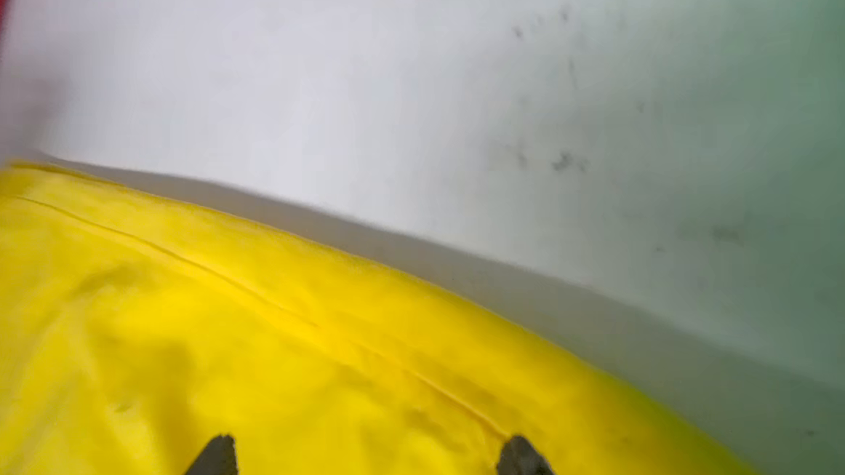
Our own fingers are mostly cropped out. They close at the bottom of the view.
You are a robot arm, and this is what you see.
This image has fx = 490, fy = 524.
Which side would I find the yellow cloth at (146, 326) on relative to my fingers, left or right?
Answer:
Left
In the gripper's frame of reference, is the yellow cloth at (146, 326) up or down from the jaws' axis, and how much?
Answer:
8.6 centimeters down
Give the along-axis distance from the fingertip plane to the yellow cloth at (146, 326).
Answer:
About 13.1 centimeters
